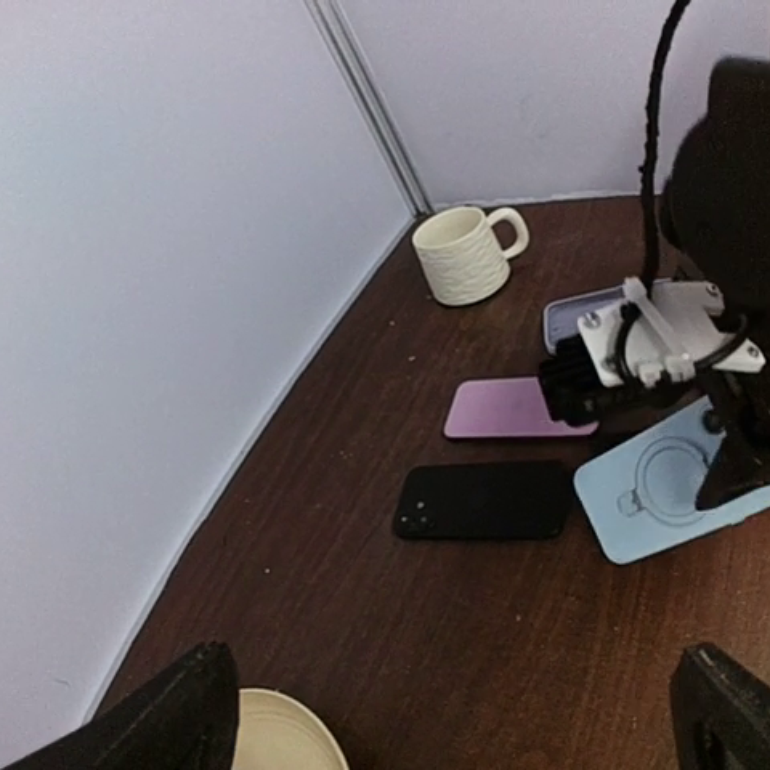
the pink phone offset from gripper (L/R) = 1.8 in right
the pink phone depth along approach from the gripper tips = 15.3 in
